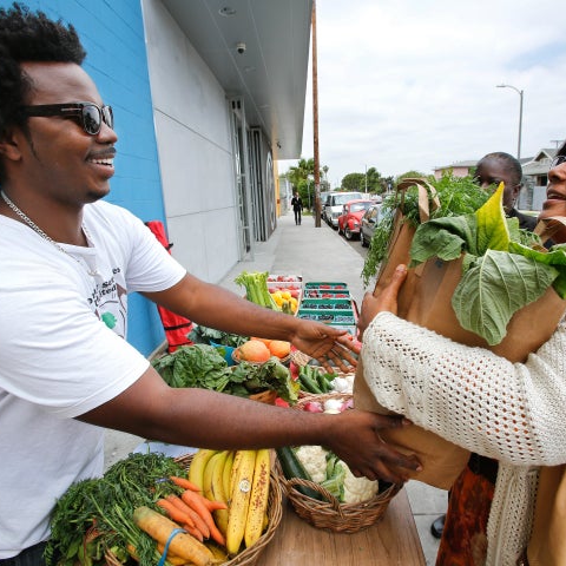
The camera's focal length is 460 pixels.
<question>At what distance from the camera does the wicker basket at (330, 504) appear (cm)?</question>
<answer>approximately 79.2 cm</answer>
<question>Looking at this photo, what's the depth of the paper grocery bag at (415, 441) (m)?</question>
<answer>approximately 0.681 m</answer>
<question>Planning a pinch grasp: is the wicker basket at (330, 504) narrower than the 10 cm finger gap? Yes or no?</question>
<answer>no</answer>
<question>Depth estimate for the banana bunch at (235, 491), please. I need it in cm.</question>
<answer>approximately 75.4 cm</answer>
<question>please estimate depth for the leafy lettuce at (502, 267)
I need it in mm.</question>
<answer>approximately 544 mm</answer>
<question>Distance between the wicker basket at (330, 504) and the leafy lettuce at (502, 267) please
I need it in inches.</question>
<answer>approximately 20.1 in</answer>
